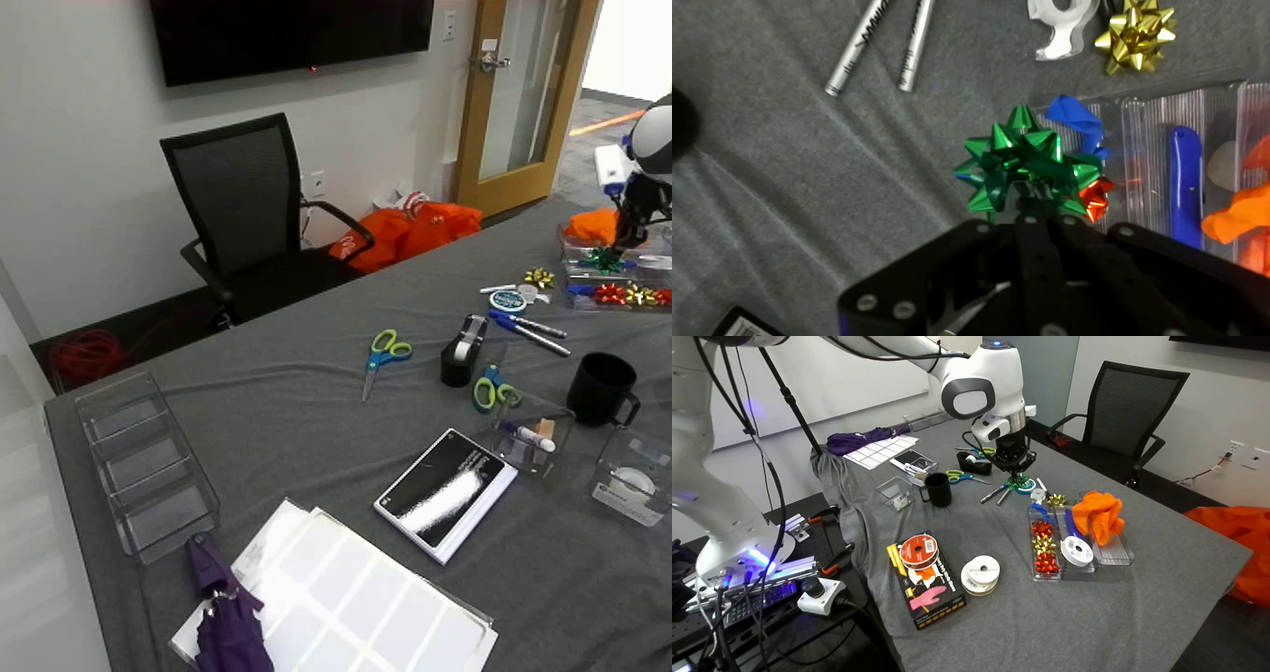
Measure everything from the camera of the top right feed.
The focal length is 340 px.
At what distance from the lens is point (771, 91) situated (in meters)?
0.292

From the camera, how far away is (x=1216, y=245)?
339 millimetres

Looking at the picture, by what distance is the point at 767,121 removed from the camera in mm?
298

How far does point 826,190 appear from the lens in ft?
1.049

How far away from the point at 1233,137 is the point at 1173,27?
0.125 metres

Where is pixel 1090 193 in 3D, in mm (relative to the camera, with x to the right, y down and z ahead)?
(112, 22, 320)

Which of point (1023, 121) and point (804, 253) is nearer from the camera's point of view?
point (1023, 121)

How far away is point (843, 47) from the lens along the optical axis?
0.960 feet

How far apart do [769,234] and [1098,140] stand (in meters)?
0.320

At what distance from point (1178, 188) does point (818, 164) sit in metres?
0.328

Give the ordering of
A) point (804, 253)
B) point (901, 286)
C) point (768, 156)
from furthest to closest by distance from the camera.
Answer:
1. point (804, 253)
2. point (768, 156)
3. point (901, 286)

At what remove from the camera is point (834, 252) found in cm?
33.6

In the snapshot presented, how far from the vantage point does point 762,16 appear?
278 mm

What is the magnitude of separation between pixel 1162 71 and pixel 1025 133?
0.250 m

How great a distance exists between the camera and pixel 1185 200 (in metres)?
0.315

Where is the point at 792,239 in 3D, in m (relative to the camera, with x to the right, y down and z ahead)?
(-0.170, 0.066, 0.327)

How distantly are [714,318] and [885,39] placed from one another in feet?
1.035

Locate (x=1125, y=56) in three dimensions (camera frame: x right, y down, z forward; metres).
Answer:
(0.141, -0.103, 0.312)

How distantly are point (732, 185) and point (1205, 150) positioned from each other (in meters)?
0.433

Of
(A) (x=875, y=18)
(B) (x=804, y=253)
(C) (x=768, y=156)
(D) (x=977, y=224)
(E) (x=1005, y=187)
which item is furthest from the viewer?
(B) (x=804, y=253)

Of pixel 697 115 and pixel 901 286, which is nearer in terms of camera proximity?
pixel 901 286

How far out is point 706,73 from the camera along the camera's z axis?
11.06 inches

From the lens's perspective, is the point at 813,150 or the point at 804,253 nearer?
the point at 813,150
